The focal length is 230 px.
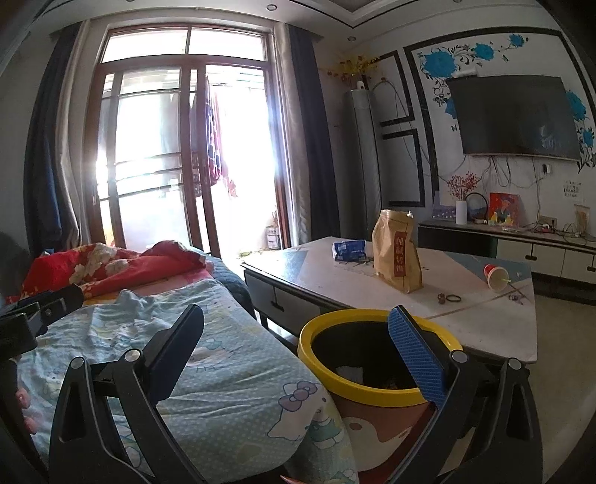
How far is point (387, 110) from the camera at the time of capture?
206.5 centimetres

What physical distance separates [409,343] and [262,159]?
2.817 meters

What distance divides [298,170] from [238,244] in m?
1.453

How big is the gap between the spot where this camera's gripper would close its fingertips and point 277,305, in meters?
0.927

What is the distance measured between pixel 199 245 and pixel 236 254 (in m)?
1.251

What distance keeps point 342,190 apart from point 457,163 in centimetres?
121.1

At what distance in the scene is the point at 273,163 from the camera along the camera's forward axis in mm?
2103

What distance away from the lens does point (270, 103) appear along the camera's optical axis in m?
1.965

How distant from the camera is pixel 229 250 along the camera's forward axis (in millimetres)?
2830

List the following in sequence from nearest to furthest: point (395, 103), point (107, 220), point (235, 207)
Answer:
1. point (107, 220)
2. point (395, 103)
3. point (235, 207)

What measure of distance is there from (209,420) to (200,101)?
2.163 meters

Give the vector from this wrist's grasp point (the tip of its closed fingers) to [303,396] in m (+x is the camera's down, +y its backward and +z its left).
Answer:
(0.125, -0.075, -0.006)

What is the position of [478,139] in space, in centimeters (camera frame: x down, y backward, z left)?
(-90.9, -134.7, -158.3)

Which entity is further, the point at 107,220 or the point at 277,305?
the point at 107,220

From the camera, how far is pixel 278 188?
2159 millimetres

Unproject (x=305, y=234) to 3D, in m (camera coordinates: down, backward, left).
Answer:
(-0.087, -2.014, -0.079)

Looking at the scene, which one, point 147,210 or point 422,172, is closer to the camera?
point 147,210

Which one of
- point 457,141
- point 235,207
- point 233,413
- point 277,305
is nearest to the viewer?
point 233,413

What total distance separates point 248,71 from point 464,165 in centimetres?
240.9

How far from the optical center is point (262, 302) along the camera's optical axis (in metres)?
1.134

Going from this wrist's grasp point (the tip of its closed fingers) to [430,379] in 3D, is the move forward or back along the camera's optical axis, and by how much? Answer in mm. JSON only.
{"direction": "back", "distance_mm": 68}

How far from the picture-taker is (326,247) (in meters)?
1.353

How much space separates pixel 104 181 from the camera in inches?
49.17

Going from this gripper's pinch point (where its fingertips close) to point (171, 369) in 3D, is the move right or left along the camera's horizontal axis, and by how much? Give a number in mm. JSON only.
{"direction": "left", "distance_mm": 49}

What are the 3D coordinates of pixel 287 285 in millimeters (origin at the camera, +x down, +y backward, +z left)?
(162, -893, 36)

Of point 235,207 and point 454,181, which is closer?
point 454,181

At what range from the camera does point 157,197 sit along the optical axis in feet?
5.110
